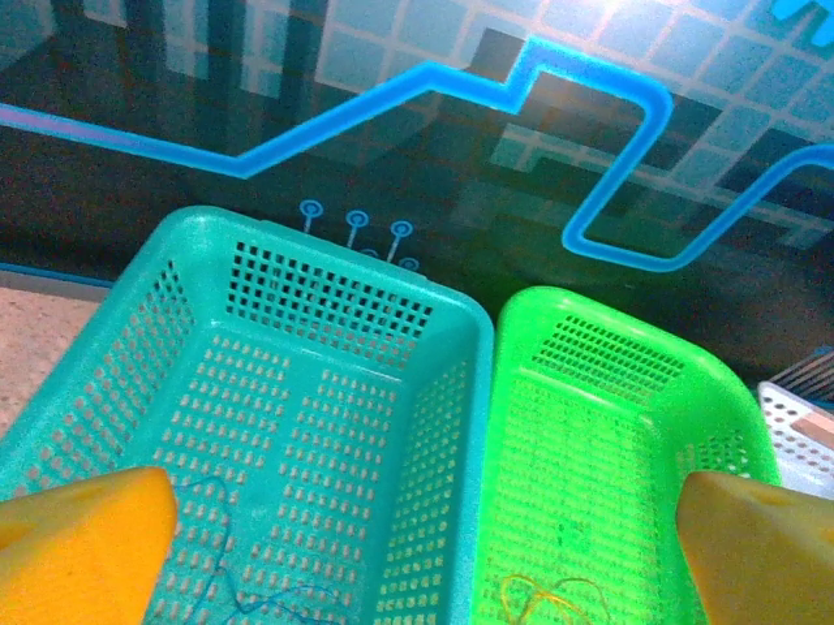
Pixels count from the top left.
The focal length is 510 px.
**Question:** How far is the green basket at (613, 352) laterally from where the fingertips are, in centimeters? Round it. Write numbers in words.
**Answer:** Right eighteen centimetres

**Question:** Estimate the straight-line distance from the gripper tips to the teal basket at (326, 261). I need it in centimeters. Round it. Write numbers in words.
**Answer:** Thirty-two centimetres

